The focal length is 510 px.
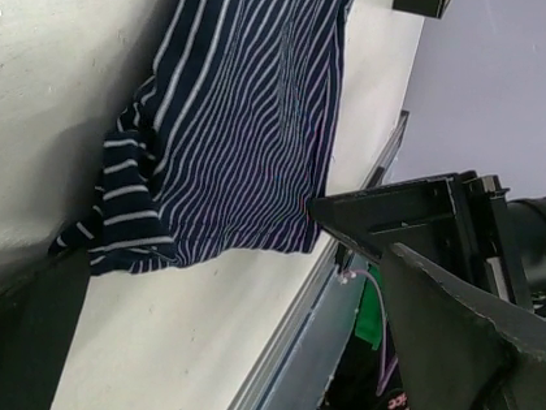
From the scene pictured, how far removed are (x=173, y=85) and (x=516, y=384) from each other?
11.6 centimetres

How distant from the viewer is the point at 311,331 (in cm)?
63.3

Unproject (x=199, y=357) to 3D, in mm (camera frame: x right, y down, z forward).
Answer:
(-42, 85, 291)

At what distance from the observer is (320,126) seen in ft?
0.85

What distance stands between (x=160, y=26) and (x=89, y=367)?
120mm

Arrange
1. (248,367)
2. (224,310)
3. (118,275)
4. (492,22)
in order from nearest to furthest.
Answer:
(118,275) < (224,310) < (248,367) < (492,22)

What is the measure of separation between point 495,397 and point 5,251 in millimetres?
111

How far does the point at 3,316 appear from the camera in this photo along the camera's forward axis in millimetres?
99

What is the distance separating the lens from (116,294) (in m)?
0.18

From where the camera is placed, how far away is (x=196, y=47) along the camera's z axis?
0.502ft

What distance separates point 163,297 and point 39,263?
91mm

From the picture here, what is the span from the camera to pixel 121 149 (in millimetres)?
139

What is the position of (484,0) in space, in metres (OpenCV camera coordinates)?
(0.334, -0.323, 0.783)

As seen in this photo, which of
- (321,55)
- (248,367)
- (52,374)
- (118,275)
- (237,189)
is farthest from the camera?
(248,367)

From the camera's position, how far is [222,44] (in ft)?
0.54

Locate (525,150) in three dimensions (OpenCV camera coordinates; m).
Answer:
(0.437, -0.095, 0.878)

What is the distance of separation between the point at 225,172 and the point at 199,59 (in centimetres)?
6.0

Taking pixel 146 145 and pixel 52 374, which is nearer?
pixel 52 374

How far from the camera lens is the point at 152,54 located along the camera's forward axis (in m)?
0.15

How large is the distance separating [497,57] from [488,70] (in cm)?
2.5

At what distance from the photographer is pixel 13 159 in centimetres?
11.7

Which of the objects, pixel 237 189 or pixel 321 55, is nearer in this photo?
pixel 237 189

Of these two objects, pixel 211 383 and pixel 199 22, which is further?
pixel 211 383
